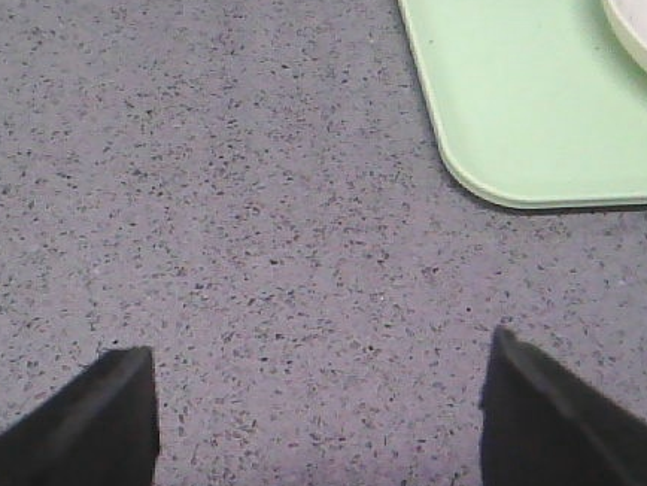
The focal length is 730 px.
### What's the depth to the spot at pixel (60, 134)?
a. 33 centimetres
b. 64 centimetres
a

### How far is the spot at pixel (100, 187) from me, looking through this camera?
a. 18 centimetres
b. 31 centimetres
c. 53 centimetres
b

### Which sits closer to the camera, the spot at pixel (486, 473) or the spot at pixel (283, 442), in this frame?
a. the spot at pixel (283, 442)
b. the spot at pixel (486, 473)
b

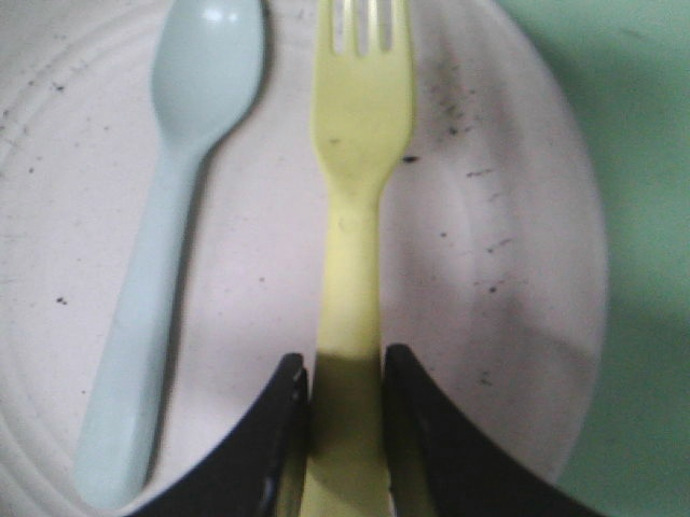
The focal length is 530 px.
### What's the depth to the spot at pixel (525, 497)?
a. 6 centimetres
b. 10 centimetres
a

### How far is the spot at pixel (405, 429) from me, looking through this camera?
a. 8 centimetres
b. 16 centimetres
a

